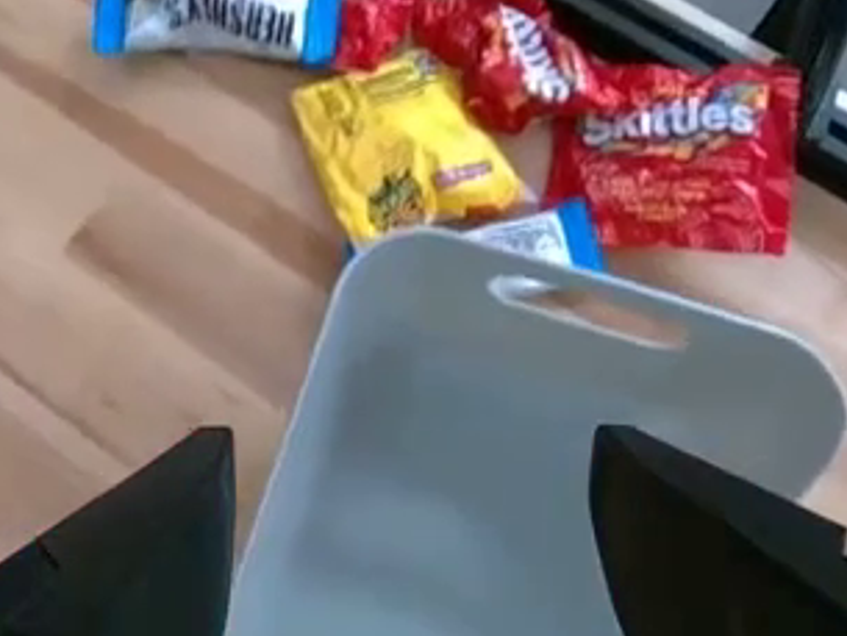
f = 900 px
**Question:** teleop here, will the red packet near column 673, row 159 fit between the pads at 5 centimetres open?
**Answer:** No

